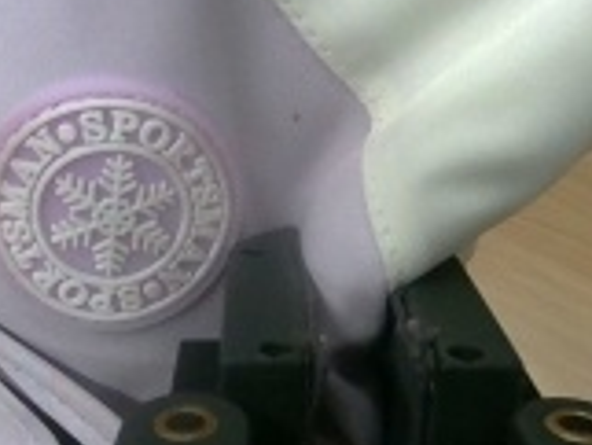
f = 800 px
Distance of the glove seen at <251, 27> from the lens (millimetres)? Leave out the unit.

82

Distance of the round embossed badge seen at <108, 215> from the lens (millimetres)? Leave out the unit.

86

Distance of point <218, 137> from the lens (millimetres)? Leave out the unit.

84

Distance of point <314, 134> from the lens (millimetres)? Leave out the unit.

88

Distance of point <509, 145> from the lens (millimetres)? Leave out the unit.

82

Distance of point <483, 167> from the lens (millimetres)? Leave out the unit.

84

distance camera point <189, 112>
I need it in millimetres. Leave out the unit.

82

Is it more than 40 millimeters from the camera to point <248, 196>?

yes

